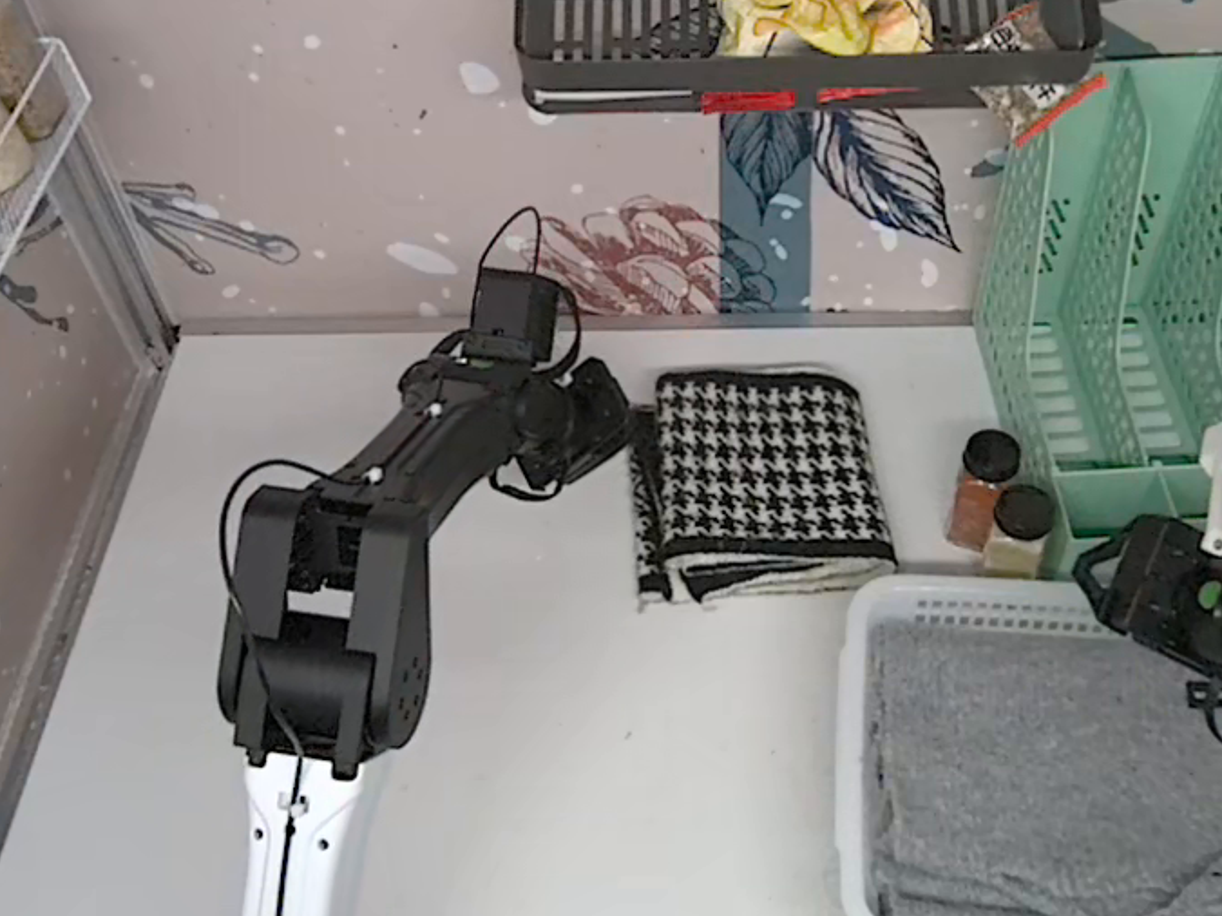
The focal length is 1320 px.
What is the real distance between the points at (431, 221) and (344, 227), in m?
0.080
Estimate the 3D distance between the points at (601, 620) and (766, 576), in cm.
13.3
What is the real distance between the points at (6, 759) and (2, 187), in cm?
44.7
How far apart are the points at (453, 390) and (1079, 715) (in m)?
0.468
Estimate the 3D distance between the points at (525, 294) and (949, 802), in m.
0.444
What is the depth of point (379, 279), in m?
1.249
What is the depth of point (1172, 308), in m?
1.173
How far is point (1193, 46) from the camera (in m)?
1.096
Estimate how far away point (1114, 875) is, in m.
0.807
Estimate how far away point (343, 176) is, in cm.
117.1
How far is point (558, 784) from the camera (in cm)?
95.5
